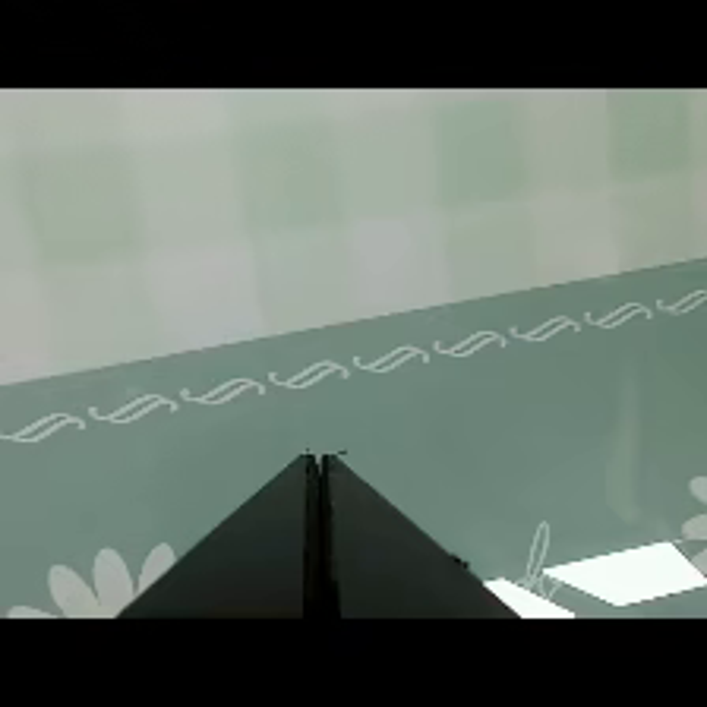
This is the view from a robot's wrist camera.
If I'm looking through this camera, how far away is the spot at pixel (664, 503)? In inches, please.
Around 14.1 inches.

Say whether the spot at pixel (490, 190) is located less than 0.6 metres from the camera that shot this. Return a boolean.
true

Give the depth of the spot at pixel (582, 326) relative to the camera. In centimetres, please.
33.4 centimetres or so.

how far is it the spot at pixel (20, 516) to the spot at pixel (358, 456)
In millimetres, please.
Close to 135 millimetres.

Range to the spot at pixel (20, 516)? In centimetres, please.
The spot at pixel (20, 516) sits about 29.2 centimetres away.

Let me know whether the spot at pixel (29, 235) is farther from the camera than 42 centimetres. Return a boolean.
false

